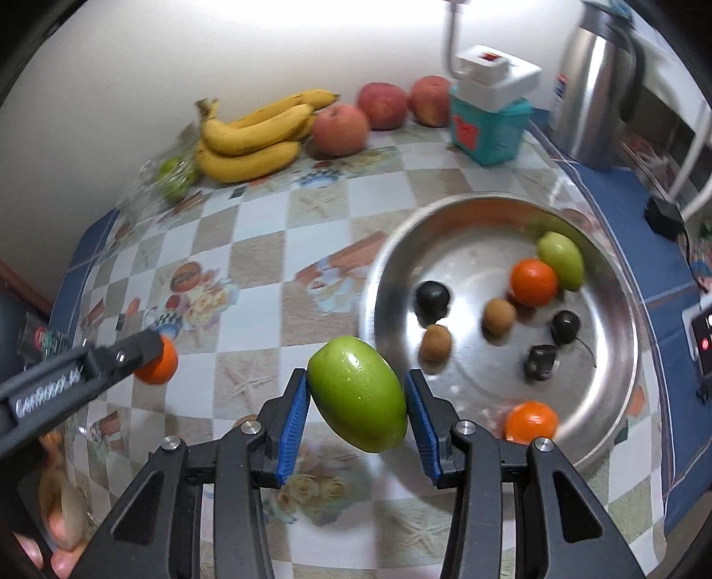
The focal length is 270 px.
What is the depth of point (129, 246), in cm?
33.0
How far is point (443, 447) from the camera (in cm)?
6.7
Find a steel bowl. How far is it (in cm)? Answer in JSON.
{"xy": [466, 242], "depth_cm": 22.0}
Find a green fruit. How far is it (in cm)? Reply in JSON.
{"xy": [357, 393], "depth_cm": 9.9}
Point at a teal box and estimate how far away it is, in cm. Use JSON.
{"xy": [490, 137], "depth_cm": 22.5}
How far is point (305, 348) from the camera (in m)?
0.21
